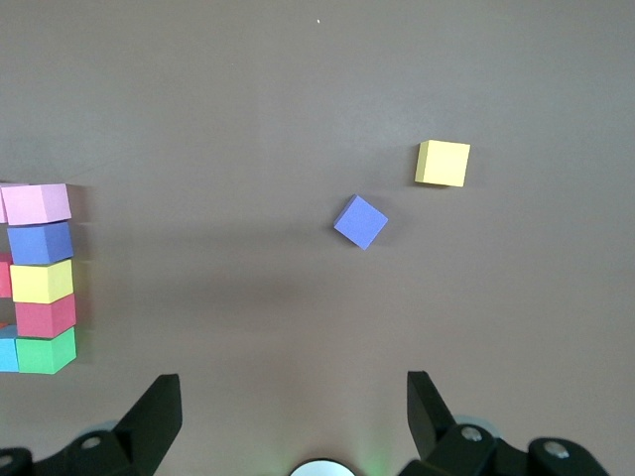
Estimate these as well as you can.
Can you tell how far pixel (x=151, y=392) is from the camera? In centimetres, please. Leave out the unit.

15.2

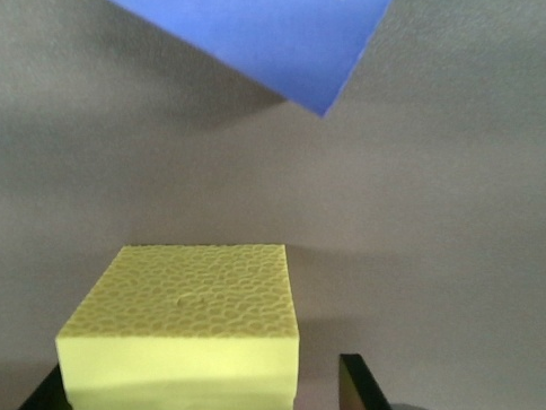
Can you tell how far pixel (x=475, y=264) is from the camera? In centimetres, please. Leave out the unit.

16.7

